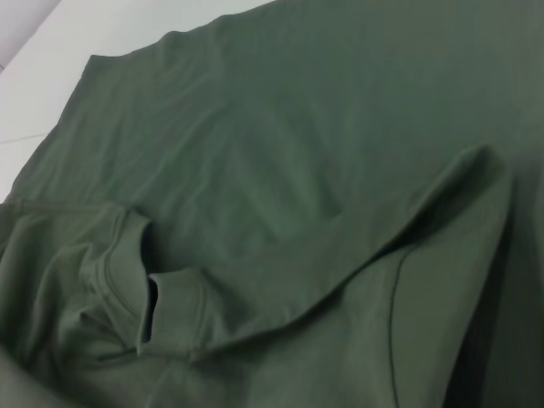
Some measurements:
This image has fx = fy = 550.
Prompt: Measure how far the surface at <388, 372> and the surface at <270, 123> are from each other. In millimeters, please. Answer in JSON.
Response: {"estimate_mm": 234}

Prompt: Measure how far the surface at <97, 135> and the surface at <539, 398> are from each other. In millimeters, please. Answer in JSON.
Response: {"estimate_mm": 466}

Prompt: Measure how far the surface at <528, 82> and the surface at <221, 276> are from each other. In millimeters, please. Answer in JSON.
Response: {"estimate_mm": 211}

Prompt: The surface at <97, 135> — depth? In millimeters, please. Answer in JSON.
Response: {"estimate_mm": 559}

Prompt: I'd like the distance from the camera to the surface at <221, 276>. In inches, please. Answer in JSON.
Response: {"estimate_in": 13.3}

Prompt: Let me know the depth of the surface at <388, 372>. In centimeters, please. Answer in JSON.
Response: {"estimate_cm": 22.7}

